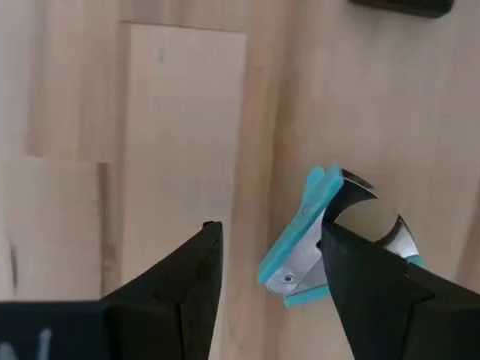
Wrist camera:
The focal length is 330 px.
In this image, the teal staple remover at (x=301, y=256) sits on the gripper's right.
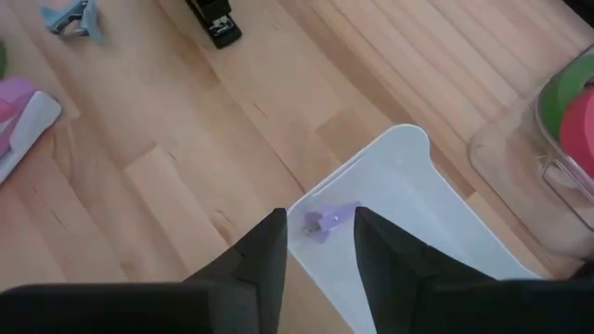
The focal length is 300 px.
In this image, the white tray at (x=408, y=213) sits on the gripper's right.
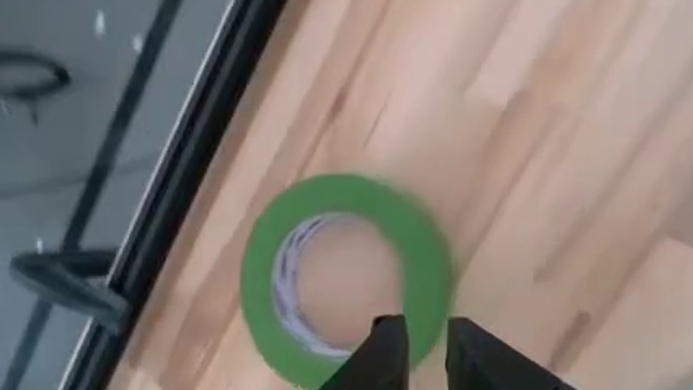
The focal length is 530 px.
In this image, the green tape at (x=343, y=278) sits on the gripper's left.
